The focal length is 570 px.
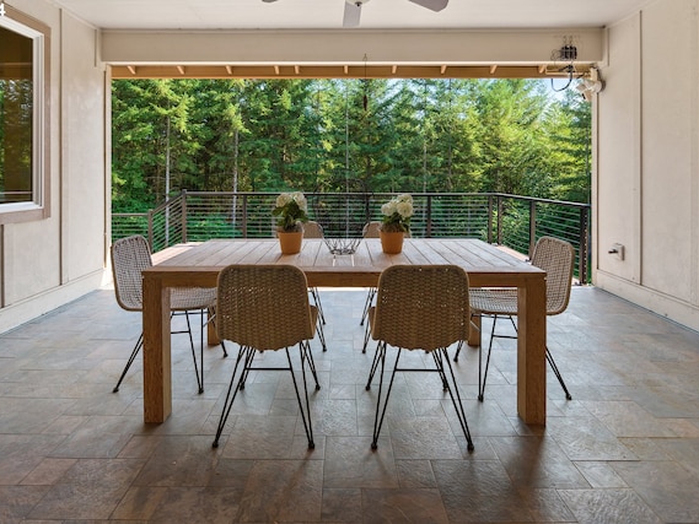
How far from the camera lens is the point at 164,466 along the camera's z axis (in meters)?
2.08

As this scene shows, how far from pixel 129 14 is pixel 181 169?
884 cm

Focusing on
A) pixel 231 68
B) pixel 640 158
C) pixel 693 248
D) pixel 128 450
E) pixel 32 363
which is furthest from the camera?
pixel 231 68

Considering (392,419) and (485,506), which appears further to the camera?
(392,419)

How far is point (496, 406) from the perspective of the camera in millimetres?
2704

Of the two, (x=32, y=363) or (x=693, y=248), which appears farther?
(x=693, y=248)

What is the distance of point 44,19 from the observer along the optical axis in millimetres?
4561

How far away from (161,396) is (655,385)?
96.3 inches

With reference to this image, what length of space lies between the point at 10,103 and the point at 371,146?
1043cm

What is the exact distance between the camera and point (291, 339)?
7.50 ft

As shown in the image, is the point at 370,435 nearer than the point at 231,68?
Yes

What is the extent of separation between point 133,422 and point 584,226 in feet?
16.7

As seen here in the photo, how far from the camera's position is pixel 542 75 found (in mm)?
6201

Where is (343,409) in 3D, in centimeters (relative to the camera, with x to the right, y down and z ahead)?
(-3, 69, 267)

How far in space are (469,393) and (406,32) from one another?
407cm

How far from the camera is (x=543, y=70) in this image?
6213 millimetres

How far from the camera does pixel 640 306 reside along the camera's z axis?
500 cm

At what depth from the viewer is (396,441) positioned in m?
2.32

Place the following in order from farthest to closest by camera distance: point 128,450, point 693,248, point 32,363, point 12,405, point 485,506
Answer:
point 693,248 > point 32,363 > point 12,405 > point 128,450 > point 485,506

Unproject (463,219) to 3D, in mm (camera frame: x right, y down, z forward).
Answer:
(1704, -642, 8568)

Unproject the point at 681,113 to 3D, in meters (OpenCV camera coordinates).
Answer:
(2.50, -1.12, 4.34)

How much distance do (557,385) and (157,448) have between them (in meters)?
1.99

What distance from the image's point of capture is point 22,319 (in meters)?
4.28
